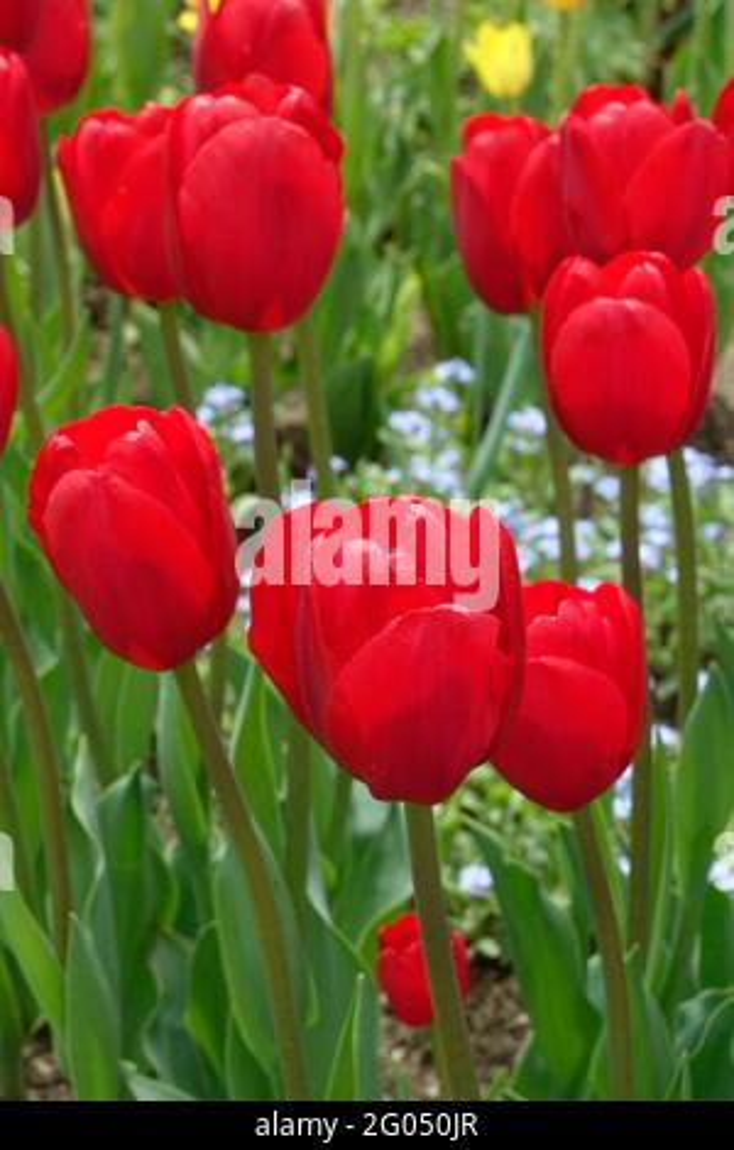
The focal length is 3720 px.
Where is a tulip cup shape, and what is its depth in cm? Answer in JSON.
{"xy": [392, 637], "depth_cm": 90.3}
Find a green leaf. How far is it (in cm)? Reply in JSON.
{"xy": [544, 967], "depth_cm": 123.2}
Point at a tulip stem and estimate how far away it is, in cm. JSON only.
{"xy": [644, 747], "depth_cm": 113.7}
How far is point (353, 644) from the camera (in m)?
0.91
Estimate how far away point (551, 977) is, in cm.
123.0
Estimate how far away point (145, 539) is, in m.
0.95
